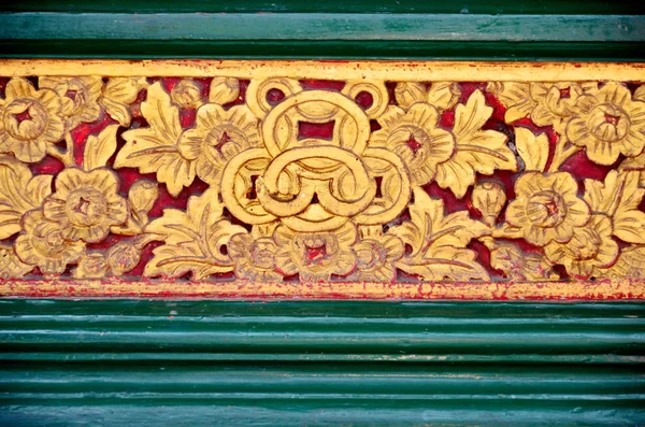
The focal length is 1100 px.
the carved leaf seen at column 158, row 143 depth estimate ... 95 centimetres
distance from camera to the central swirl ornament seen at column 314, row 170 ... 95 centimetres
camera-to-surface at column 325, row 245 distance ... 96 centimetres
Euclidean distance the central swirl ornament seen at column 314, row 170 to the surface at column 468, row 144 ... 13 centimetres
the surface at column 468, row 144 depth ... 95 centimetres
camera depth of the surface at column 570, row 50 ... 95 centimetres
